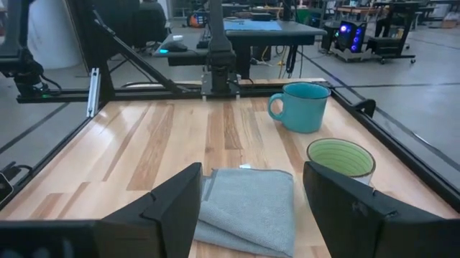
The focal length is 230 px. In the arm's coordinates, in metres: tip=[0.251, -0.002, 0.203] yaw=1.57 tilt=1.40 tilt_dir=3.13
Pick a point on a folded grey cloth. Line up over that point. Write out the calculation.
Folded grey cloth: pixel (252, 208)
Spot straight below the gripper: below the image
Error right in the image ≈ 0.030 m
Error up in the image ≈ 0.160 m
Image right, in the arm's axes = (cos(yaw), sin(yaw)) = (cos(1.57), sin(1.57)) = (0.001, 1.000)
Image up, in the arm's axes = (-sin(yaw), cos(yaw)) = (-1.000, 0.001)
Move = error right · image right + error up · image up = 0.030 · (0.001, 1.000) + 0.160 · (-1.000, 0.001) = (-0.160, 0.030) m
New position = tip + move = (0.251, -0.002) + (-0.160, 0.030) = (0.091, 0.028) m
Distance to move = √((-0.160)² + 0.030²) = 0.163 m
Lined up before the move (within 0.02 m)? 0.163 ≥ 0.02, so no
